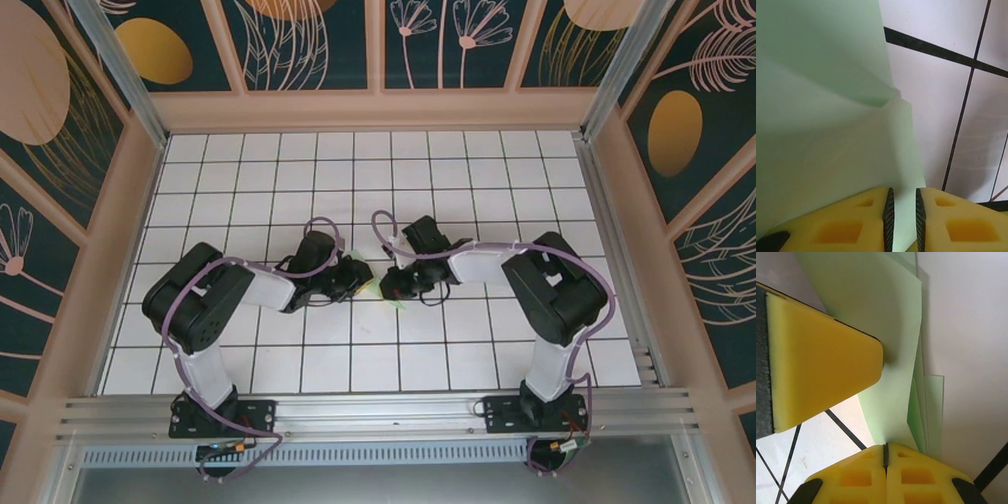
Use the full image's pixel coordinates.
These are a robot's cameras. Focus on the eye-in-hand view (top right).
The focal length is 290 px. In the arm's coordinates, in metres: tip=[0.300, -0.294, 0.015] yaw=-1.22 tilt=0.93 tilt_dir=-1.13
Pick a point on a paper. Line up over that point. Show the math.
Paper: pixel (778, 66)
Where the gripper would land: (883, 188)
Gap right in the picture ~ -0.030 m
Gap up in the picture ~ 0.051 m
Picture right, in the arm's axes = (cos(yaw), sin(yaw)) = (cos(-1.22), sin(-1.22)) = (0.344, -0.939)
Picture up, in the arm's axes = (-sin(yaw), cos(yaw)) = (0.939, 0.344)
Move = gap right * picture right + gap up * picture up = -0.030 * (0.344, -0.939) + 0.051 * (0.939, 0.344) = (0.038, 0.046) m
New position = tip + move = (0.300, -0.294) + (0.038, 0.046) = (0.338, -0.248) m
Length of the move = sqrt(0.038**2 + 0.046**2) = 0.060 m
Lined up before the move (within 0.02 m)? 0.060 >= 0.02, so no
